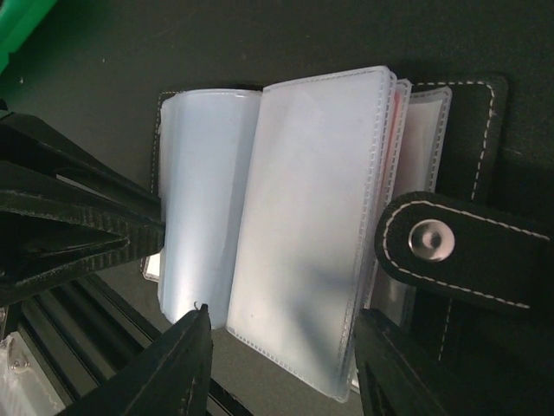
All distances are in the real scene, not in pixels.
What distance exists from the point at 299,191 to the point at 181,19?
13.3cm

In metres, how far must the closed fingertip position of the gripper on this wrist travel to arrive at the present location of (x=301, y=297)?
0.01

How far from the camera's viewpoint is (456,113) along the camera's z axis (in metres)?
0.10

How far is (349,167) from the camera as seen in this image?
95mm

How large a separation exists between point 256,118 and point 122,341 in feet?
0.52

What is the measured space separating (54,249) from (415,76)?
0.17m

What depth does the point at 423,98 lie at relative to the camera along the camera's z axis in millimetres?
104

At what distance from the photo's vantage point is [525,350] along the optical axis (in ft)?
0.29

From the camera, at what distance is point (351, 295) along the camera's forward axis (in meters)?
0.09

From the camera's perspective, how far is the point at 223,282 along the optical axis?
0.14 m

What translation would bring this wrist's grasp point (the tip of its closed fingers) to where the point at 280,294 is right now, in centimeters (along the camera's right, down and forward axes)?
(0.0, -0.5, 1.7)

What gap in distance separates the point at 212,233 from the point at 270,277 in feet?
0.11

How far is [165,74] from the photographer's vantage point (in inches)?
7.34

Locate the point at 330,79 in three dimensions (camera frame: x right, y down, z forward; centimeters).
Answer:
(1.8, -4.0, 10.5)

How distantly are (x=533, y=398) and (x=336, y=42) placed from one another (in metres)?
0.12

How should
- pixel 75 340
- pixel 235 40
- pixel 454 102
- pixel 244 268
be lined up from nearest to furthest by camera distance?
pixel 454 102 → pixel 244 268 → pixel 235 40 → pixel 75 340

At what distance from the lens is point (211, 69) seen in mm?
164

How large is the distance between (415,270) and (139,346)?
0.549ft

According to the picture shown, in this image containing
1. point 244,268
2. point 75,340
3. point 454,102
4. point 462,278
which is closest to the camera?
point 462,278

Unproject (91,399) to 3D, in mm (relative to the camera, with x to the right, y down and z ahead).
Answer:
(-29, 30, 53)

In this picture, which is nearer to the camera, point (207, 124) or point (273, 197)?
point (273, 197)

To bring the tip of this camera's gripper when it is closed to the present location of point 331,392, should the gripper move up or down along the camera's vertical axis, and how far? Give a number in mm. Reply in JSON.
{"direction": "down", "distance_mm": 19}

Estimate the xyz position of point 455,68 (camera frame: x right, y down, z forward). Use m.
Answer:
(0.055, -0.042, 0.101)

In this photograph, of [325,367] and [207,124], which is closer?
[325,367]

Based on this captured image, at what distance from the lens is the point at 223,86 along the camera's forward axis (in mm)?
159

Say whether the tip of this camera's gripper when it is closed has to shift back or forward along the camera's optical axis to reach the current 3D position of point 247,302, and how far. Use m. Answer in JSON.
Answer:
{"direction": "forward", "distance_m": 0.031}
